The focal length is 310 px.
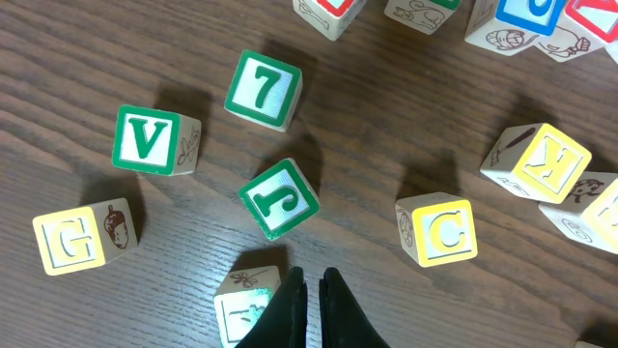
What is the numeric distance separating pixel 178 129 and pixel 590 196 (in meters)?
0.207

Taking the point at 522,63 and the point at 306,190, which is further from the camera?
the point at 522,63

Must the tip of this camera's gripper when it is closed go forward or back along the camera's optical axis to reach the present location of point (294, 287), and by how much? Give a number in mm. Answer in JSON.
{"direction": "back", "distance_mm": 17}

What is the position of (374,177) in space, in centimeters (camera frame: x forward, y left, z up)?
(18.2, -3.6, -0.2)

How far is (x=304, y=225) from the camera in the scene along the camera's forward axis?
183mm

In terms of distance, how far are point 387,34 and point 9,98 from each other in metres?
0.219

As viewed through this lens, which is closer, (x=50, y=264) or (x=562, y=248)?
(x=50, y=264)

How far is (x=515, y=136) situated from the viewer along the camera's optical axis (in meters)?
0.167

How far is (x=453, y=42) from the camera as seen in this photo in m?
0.178

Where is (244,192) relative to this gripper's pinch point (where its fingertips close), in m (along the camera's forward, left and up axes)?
(0.056, 0.031, 0.025)

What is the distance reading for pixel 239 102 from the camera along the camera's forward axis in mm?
149

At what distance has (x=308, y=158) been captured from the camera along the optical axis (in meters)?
0.181

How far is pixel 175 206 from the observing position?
182 mm

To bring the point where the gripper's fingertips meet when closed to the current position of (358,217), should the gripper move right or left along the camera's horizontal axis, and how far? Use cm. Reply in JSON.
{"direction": "right", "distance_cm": 2.9}

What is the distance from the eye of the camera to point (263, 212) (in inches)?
5.97

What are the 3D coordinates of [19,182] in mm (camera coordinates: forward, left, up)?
(180, 169, -4)

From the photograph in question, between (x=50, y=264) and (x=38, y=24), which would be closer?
(x=50, y=264)

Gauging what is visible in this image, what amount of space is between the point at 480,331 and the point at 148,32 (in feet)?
0.861

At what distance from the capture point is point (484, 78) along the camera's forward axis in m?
0.179

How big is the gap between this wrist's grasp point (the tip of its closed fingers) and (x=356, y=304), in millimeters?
28

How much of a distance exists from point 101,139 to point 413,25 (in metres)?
0.189

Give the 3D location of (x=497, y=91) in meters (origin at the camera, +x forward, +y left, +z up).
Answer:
(0.180, -0.108, 0.048)

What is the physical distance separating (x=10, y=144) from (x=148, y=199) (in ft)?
0.278

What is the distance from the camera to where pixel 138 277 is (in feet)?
0.604
